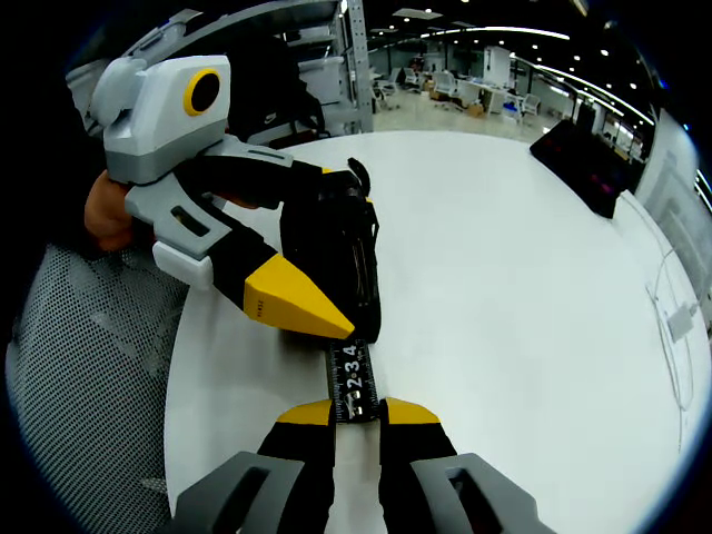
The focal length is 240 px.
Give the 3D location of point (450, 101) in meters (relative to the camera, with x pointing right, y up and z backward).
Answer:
(1.507, 2.997, -2.823)

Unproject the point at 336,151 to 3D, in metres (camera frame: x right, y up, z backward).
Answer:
(-0.038, 0.225, -0.359)

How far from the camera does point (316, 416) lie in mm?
83

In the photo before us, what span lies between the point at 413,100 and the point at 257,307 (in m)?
4.279

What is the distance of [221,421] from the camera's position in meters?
0.121

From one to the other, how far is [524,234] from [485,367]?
0.493 feet

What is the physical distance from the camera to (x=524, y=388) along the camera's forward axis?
0.117 m

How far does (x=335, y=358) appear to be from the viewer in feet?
0.396

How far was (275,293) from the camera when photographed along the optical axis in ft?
0.312

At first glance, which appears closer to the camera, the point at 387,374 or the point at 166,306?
the point at 387,374

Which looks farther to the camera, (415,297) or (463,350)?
(415,297)

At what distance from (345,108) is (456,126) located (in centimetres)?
202.9

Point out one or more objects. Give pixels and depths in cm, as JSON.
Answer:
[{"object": "tape measure case", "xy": [334, 257], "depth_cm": 12.1}, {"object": "blade", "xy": [353, 384], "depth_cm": 11.0}]

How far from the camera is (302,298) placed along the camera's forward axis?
0.102m

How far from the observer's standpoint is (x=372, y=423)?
12.0 cm

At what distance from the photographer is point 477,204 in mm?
223

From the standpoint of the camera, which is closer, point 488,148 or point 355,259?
point 355,259

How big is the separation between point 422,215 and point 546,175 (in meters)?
0.283
